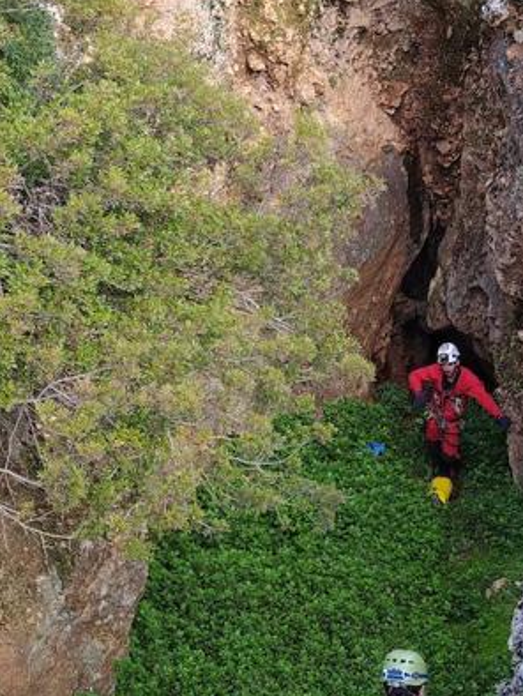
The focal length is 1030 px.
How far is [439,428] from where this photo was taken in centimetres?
1133

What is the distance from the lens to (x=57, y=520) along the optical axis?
7.57 meters

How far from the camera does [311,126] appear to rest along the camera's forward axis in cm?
798

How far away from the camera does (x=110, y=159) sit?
22.6 ft

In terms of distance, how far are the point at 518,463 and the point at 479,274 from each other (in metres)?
2.62

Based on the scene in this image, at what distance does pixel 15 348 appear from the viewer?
6144 mm

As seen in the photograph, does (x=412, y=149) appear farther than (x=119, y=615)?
Yes

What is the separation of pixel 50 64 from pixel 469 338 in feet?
26.2

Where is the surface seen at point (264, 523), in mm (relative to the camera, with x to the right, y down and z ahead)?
(40, 1698, 9999)

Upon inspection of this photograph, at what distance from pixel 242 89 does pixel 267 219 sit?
5.16 metres

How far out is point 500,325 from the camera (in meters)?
11.5

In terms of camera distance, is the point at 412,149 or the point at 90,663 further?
the point at 412,149

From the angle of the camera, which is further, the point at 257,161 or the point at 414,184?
the point at 414,184

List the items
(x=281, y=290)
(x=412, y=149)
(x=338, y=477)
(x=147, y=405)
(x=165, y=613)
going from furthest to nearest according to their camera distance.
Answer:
(x=412, y=149) → (x=338, y=477) → (x=165, y=613) → (x=281, y=290) → (x=147, y=405)

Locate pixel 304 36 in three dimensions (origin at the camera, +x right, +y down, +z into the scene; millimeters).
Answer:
(533, -3752, 12317)

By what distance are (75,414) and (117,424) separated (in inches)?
10.5

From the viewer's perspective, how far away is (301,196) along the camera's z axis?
7.59m

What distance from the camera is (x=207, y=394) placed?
7155 millimetres

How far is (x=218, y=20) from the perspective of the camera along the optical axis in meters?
11.4

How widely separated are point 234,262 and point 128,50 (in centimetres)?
169

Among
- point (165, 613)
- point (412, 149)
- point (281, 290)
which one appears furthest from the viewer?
point (412, 149)

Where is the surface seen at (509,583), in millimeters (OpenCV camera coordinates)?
(2314, 2196, 9395)

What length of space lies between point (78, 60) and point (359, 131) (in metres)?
6.29
